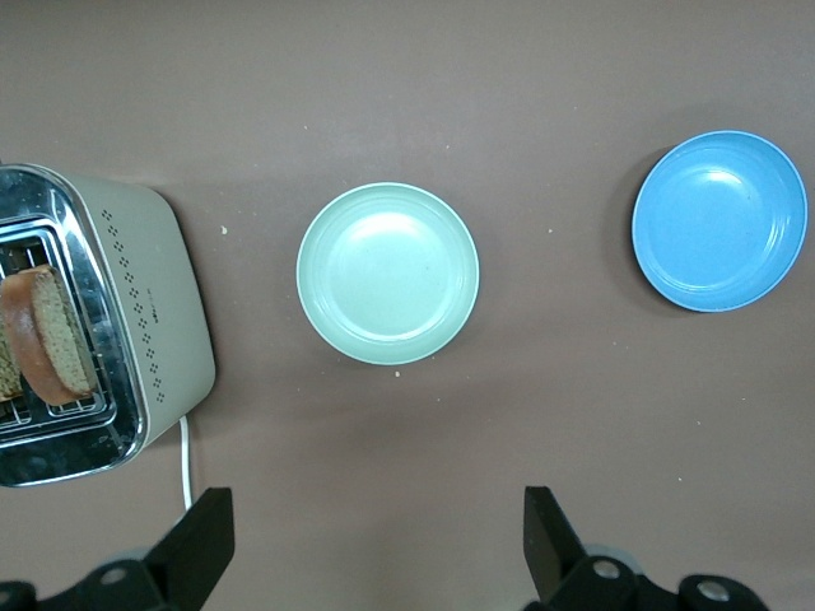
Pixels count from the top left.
estimated width of the mint-green plate @ (389,273) (centimetres)	19.9
true distance the mint-green plate @ (389,273) to the blue plate @ (720,220) (centimetres)	37.7
the toaster compared to the mint-green plate @ (389,273), nearer	toaster
the blue plate @ (720,220) width, estimated (centimetres)	19.4
